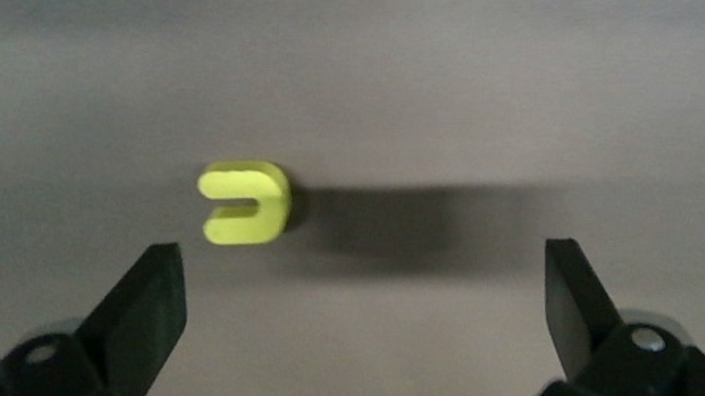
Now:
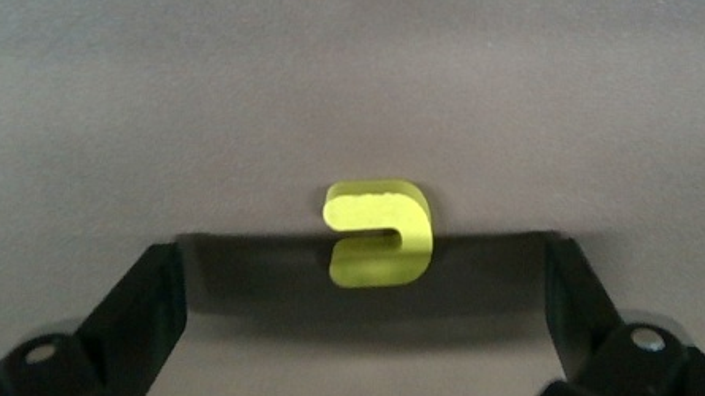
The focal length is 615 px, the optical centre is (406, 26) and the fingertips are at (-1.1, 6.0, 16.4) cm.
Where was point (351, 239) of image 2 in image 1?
[223, 206]
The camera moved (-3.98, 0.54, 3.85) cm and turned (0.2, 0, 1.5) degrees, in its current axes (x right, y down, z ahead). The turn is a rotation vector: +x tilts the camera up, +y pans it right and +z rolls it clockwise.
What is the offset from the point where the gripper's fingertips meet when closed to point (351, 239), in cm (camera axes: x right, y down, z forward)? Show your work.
Same point in image 1: (223, 206)
Lens distortion: small
Without the rotation = (223, 206) rotated by (-0.2, 0, -1.5) degrees = (228, 213)
Disparity in x = 228 - 351 = -123 px
Pixels from centre = 228 - 406 = -178 px
Depth = (focal length × move right - pixels from centre × move ahead) / disparity = (615 × (-3.98) - (-178) × 3.85) / (-123) = (-2447.7 - (-685.3)) / (-123) = -1762.4 / (-123) = 14.3 cm
Right of the camera = (x - centre x) × depth / focal length = (351 - 406) × 14.3 / 615 = -1.3 cm
Down from the camera = (y - centre y) × depth / focal length = (239 - 26) × 14.3 / 615 = 5.0 cm
From the fingertips = (right, down, depth) - fingertips = (-1.3, 5.0, 14.3) - (-1.1, 6.0, 16.4) = (-0.2, -1.0, -2.1) cm
Between the fingers? maybe
